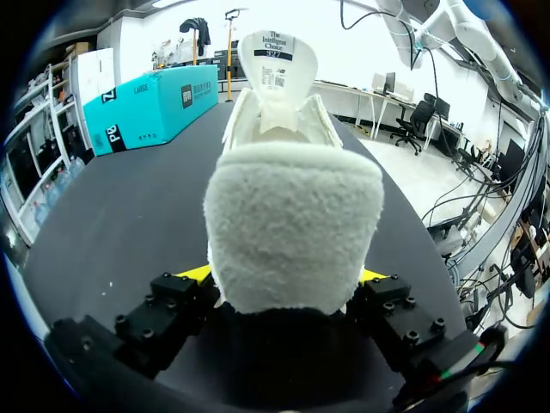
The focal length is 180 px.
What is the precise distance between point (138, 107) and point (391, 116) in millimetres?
3922

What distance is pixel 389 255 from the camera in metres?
0.147

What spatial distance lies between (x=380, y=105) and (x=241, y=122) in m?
3.558

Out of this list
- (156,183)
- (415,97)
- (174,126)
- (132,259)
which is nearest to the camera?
(132,259)

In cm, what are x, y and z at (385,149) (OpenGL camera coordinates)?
(155.2, 76.2, -231.0)

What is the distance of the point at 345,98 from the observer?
2777 mm

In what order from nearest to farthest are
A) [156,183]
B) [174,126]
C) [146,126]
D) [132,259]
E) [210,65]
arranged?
1. [132,259]
2. [156,183]
3. [146,126]
4. [174,126]
5. [210,65]

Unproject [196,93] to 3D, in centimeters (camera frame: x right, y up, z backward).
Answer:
(-23.3, 29.2, -39.2)

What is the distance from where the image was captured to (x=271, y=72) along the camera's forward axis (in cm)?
12.1

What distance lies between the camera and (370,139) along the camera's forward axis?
251.4 centimetres

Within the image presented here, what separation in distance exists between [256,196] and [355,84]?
11.068 feet

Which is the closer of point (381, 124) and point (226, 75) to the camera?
point (226, 75)

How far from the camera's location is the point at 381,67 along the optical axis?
2.294 metres

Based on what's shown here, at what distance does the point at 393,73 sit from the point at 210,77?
9.486ft

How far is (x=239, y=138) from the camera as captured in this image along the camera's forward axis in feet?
0.372

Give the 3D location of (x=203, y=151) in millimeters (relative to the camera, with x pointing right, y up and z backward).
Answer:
(-133, 84, -280)

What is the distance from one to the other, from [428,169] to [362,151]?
8.803 feet

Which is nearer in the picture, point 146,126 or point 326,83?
point 146,126

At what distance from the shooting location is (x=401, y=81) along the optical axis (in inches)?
95.22

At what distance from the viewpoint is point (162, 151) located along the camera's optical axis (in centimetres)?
28.0

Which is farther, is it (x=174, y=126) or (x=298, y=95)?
(x=174, y=126)

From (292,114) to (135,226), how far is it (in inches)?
7.84

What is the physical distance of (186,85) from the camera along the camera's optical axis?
32.6 cm
